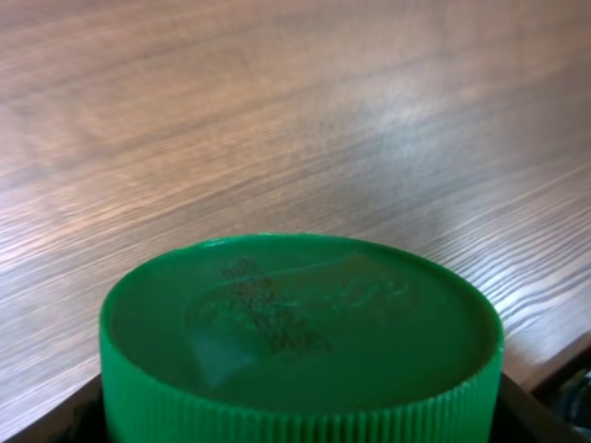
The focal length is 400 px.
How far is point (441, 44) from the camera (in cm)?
39.3
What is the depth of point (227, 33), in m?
0.317
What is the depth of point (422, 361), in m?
0.065
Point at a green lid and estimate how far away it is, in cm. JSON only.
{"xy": [294, 337], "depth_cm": 7.0}
